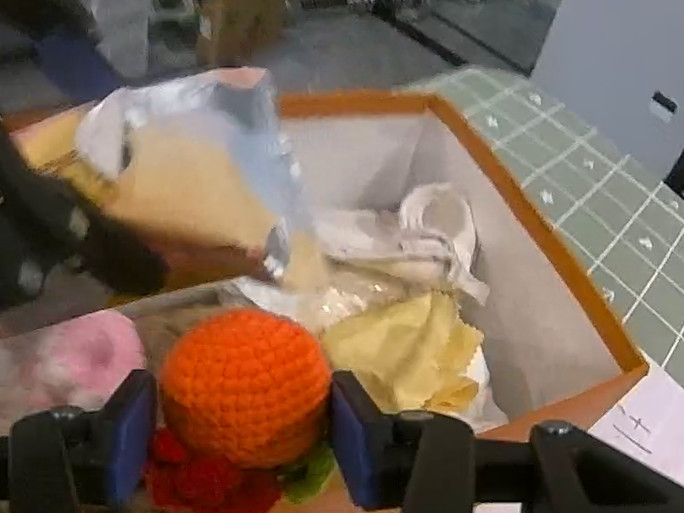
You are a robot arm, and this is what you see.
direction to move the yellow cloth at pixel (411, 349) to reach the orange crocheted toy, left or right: left
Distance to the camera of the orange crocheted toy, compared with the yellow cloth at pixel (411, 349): closer.
